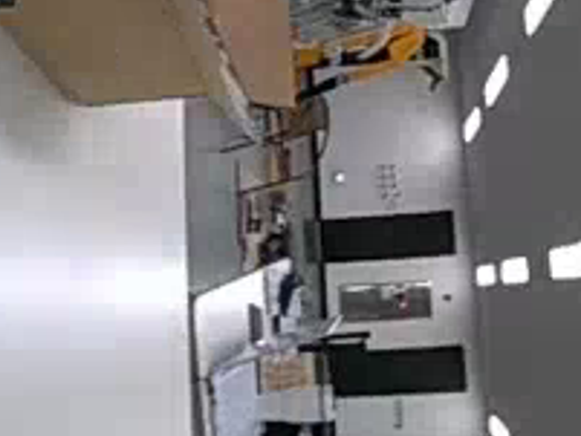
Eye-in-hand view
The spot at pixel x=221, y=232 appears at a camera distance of 4.286 m.
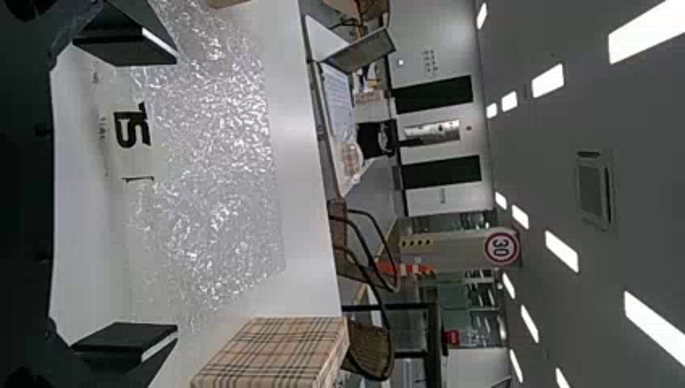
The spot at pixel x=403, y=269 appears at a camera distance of 4.866 m.
